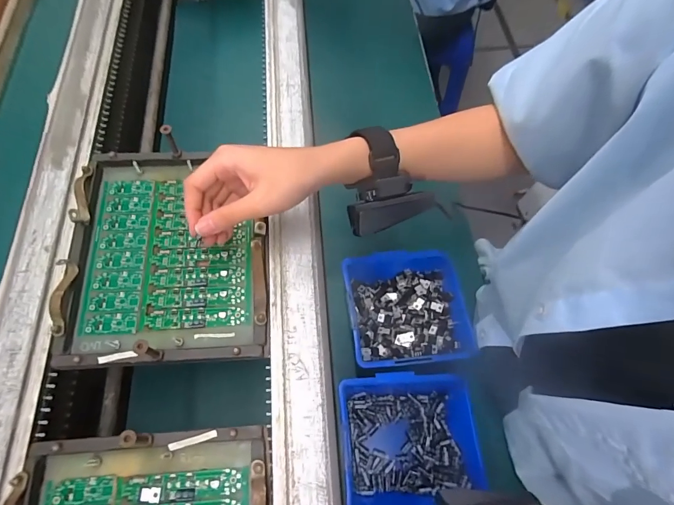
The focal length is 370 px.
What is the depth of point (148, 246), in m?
0.334
